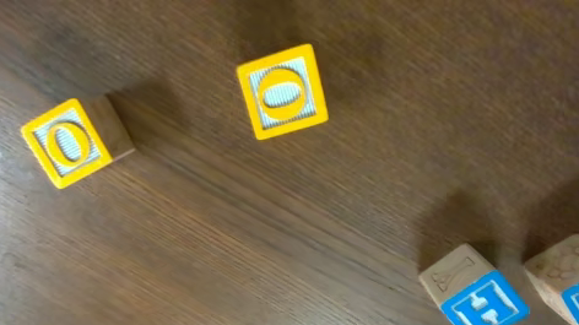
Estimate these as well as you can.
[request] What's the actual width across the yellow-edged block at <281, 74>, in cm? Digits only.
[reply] 3.0
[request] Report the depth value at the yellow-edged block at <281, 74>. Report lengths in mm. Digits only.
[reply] 154
